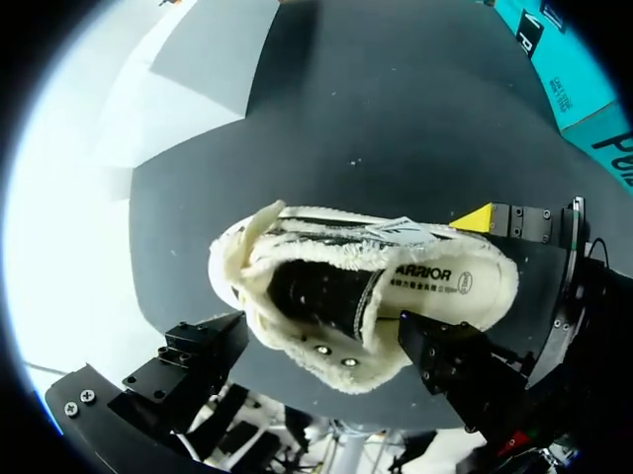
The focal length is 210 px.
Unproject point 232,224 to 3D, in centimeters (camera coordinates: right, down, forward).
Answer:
(-10.1, -2.0, 22.2)

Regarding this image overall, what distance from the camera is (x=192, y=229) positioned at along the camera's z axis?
0.25 m

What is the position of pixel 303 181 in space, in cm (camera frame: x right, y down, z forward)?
(-1.8, -5.8, 19.1)

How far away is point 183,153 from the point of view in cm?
24.5

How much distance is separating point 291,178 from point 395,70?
159mm

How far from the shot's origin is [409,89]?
0.15 meters

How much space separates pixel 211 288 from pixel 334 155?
0.23 metres

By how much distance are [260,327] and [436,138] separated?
7.98 inches

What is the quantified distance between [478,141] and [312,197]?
0.17 meters

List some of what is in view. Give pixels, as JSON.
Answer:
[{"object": "shoe", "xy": [356, 286]}]

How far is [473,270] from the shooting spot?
0.12 metres

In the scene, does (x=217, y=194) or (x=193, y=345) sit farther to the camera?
(x=217, y=194)

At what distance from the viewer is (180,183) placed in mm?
252

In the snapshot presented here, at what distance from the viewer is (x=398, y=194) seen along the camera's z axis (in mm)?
165

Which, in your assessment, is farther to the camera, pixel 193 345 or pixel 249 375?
pixel 249 375

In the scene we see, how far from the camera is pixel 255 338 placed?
230 mm

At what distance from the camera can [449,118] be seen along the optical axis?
140mm

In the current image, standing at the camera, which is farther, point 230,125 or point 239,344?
point 230,125
